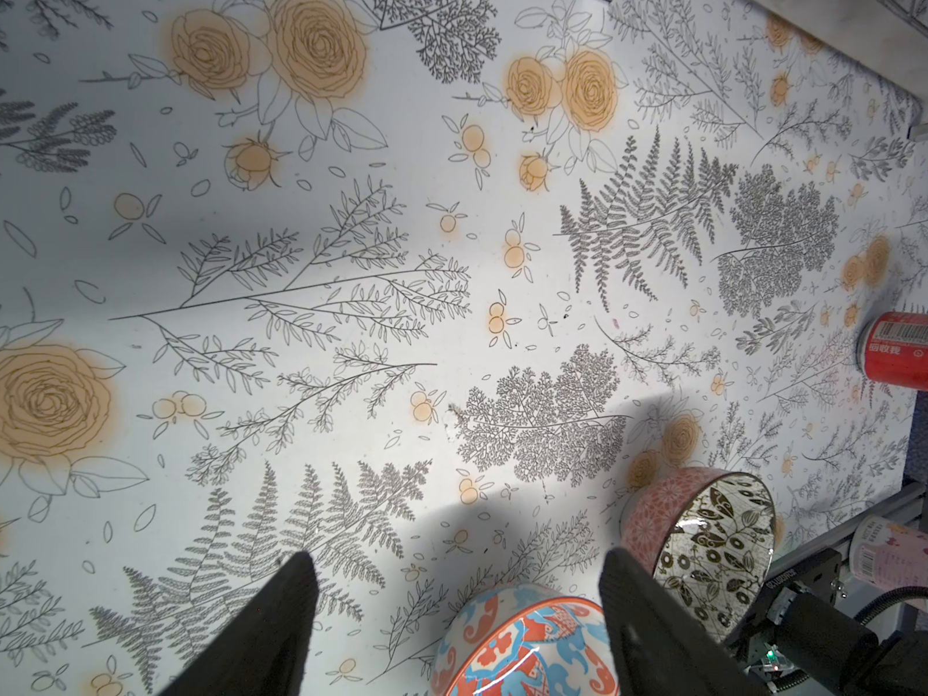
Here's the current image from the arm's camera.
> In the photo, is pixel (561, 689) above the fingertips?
no
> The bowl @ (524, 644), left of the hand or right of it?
right
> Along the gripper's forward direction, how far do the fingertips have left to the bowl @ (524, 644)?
approx. 3.3in
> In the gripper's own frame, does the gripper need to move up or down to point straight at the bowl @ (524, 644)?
down
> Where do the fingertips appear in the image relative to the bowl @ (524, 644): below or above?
above
